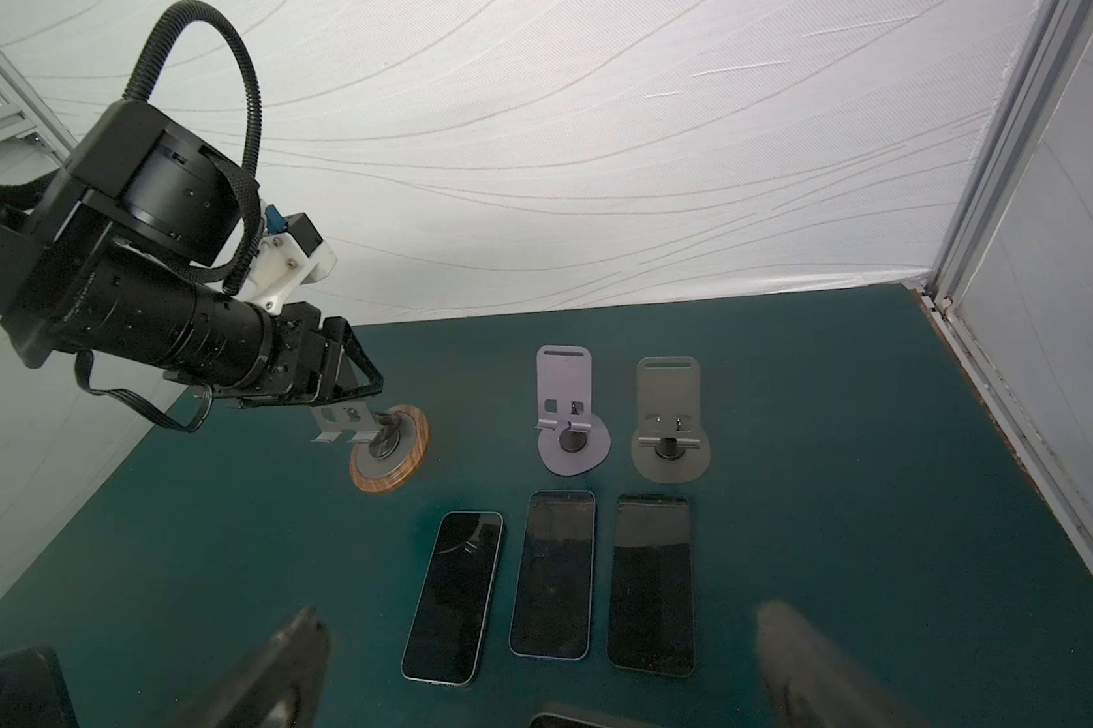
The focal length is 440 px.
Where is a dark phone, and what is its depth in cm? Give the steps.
Position in the image: (653, 591)
Opposite edges: (611, 586), (692, 586)
Size in the image = 692 - 611 = 81 px
Real size ≈ 6.9 cm
Depth = focal length * real size / size in the image = 440 * 6.9 / 81 = 37.5 cm
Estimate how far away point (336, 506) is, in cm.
52.7
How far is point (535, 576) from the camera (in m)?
0.418
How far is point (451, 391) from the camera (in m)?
0.615
